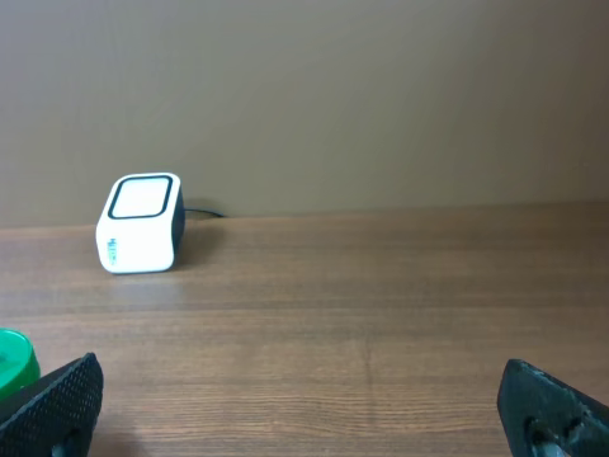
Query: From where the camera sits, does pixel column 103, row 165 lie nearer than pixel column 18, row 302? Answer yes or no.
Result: no
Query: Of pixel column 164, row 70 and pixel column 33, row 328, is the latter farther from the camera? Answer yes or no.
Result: no
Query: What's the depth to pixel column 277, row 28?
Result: 53.1 centimeters
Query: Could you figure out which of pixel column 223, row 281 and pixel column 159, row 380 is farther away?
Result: pixel column 223, row 281
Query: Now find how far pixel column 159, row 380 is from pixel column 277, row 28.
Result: 43.9 centimeters
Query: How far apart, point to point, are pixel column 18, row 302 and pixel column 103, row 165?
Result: 23.2 centimeters
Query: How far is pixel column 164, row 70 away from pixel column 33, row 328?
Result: 35.2 centimeters
